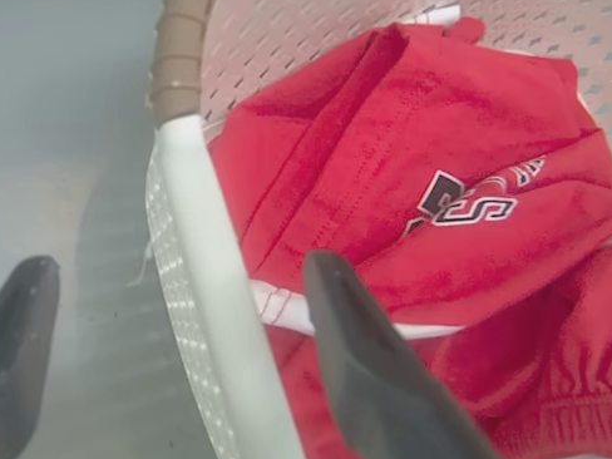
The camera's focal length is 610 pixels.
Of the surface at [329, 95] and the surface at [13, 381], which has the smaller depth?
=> the surface at [13, 381]
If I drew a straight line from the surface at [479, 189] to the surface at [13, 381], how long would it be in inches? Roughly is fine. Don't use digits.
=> seven inches
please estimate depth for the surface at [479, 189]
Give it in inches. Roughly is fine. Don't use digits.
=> nine inches
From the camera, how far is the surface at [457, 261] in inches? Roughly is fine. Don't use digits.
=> nine inches
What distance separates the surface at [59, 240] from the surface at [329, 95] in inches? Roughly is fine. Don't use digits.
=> five inches
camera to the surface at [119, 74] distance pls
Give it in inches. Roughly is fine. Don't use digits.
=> eleven inches
